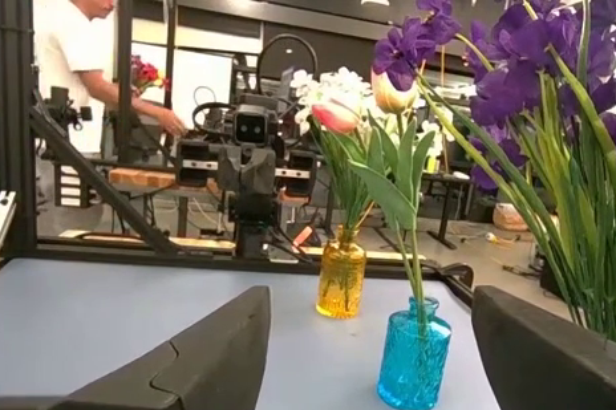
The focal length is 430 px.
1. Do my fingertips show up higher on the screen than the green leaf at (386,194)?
No.
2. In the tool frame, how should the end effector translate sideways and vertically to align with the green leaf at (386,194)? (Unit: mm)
Go 26 millimetres right and 38 millimetres down.
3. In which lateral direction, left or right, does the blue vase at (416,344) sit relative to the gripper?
Pretty sure it's right.
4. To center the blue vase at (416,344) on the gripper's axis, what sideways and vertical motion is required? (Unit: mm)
It's 60 millimetres right and 187 millimetres down in the gripper's frame.
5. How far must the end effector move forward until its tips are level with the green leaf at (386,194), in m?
It's 0.25 metres.
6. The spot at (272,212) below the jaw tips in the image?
No.
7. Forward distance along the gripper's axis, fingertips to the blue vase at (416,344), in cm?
Close to 26 centimetres.
